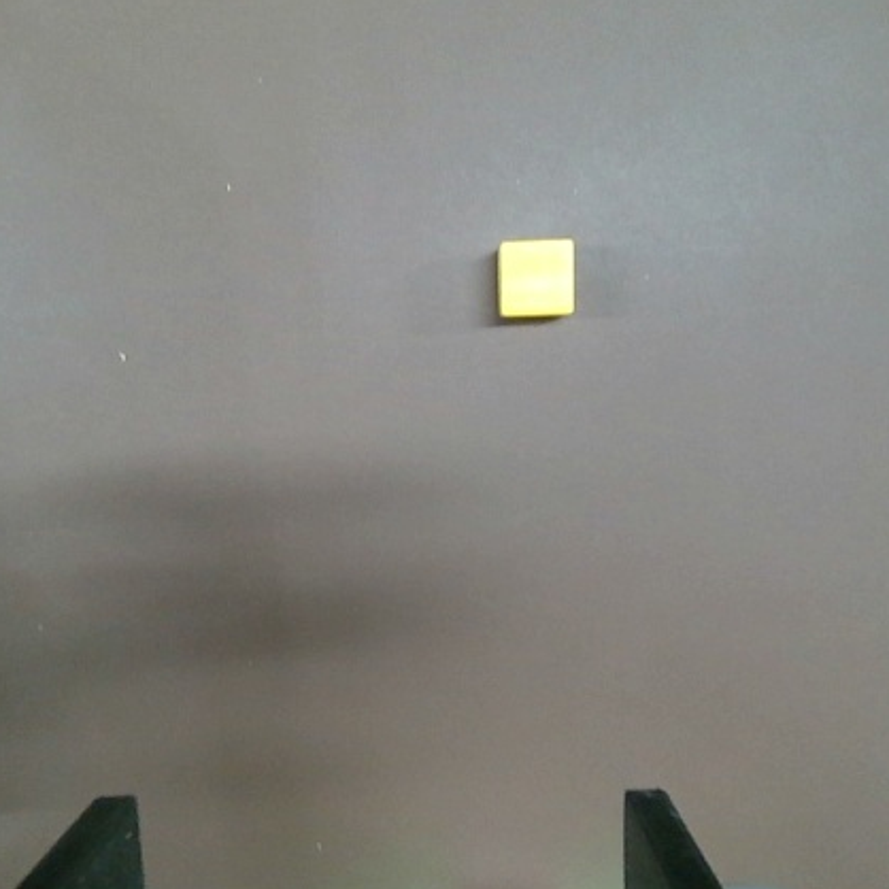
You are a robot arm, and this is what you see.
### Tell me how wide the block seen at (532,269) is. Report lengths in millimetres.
51 millimetres

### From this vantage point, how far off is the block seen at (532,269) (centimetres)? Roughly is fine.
It's about 56 centimetres away.

